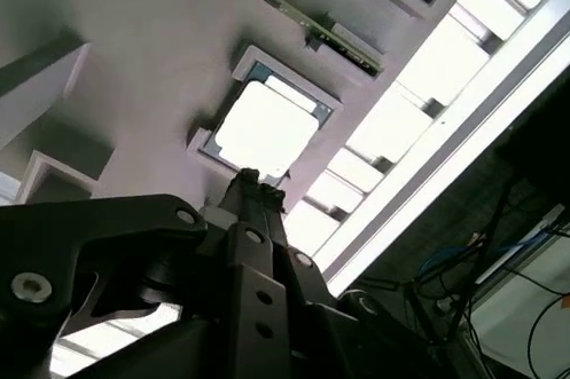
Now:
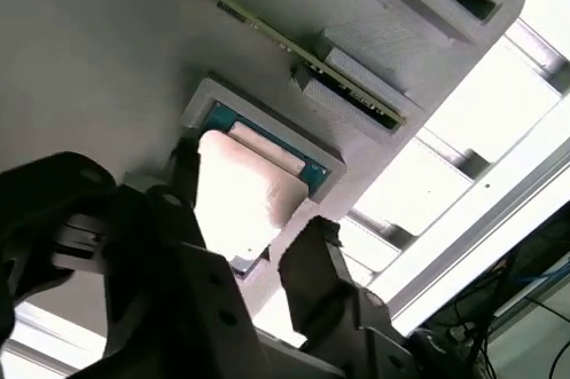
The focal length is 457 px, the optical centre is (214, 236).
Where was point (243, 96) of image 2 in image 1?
[275, 57]
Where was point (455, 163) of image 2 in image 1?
[421, 108]
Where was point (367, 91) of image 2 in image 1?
[358, 50]
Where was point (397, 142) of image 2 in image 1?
[378, 86]
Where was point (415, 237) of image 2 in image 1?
[394, 164]
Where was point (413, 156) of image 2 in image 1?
[391, 101]
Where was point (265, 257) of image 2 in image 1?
[287, 176]
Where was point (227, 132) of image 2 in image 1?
[264, 82]
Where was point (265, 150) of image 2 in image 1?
[289, 95]
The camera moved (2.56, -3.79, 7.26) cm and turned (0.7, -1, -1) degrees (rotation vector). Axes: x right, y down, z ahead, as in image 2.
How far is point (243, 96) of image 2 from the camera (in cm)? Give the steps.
In image 1: (275, 57)
Lens distortion: small
Without the rotation = (275, 57) rotated by (-0.7, 1, 1) degrees = (286, 64)
Parallax in x = 286 - 243 = 43 px
Pixels from centre = 286 - 214 = 72 px
Depth = (focal length × move right - pixels from centre × move ahead) / parallax = (457 × 2.56 - 72 × 7.26) / 43 = (1169.92 - 522.72) / 43 = 647.2 / 43 = 15.1 cm
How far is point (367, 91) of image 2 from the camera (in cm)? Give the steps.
In image 1: (358, 50)
Lens distortion: small
Without the rotation = (358, 50) rotated by (-0.7, 1, 1) degrees = (369, 58)
Parallax in y = 58 - 91 = -33 px
Pixels from centre = 58 - 236 = -178 px
Depth = (focal length × move down - pixels from centre × move ahead) / parallax = (457 × (-3.79) - (-178) × 7.26) / (-33) = (-1732.03 - (-1292.28)) / (-33) = -439.75 / (-33) = 13.3 cm
